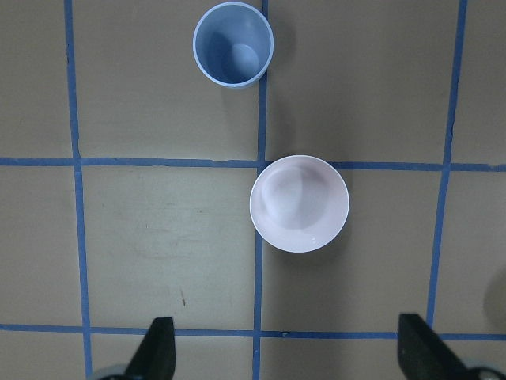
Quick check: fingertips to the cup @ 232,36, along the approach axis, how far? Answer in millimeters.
289

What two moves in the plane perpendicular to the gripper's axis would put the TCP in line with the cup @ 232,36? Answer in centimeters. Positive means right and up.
[-4.0, 20.6]

